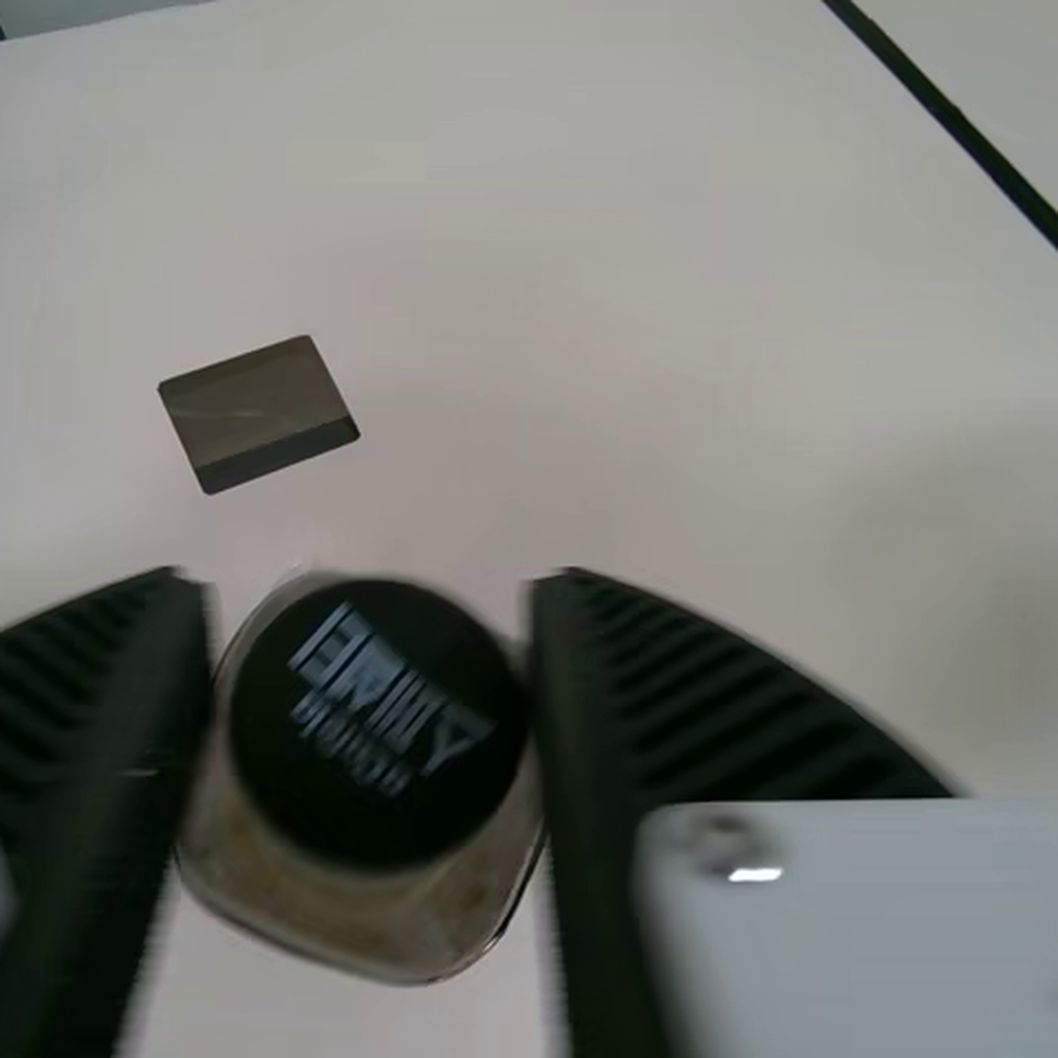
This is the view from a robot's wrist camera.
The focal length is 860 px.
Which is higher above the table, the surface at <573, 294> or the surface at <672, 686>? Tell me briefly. The surface at <672, 686> is higher.
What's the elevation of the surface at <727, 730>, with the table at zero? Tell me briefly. Its height is 19.6cm.
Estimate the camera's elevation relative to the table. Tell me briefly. The camera is at 28.1cm.
